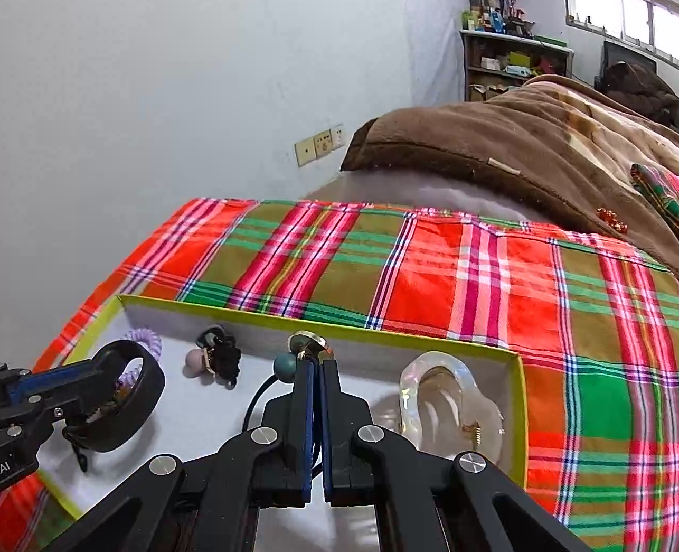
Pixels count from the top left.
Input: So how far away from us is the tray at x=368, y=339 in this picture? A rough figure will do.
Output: About 16 centimeters.
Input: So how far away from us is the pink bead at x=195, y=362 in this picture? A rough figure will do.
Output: About 18 centimeters.
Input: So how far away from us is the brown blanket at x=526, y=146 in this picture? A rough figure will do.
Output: About 36 centimeters.
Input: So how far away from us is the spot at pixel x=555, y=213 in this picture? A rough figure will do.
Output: About 29 centimeters.
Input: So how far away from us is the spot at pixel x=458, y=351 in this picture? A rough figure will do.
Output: About 15 centimeters.
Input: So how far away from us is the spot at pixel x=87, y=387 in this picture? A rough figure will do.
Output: About 12 centimeters.
